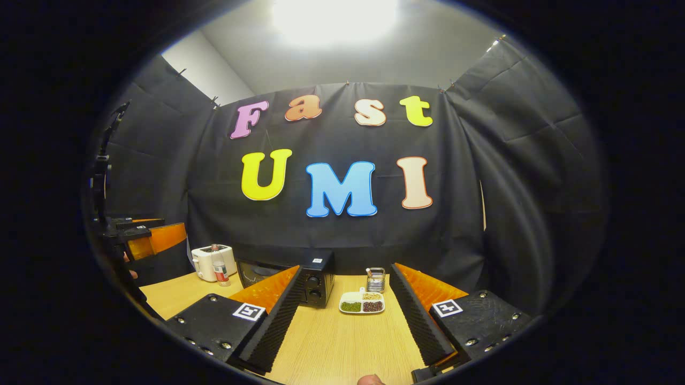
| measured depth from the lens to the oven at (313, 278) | 46.6 centimeters. |
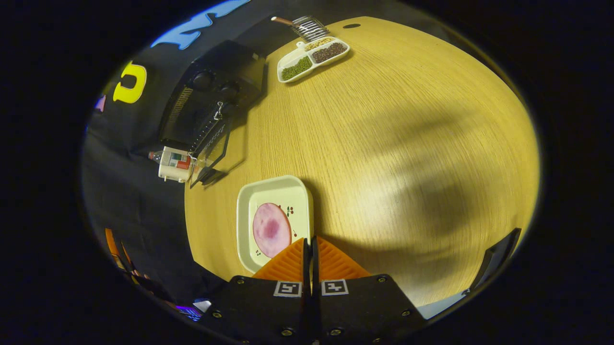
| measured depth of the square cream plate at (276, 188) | 18.8 centimeters. |
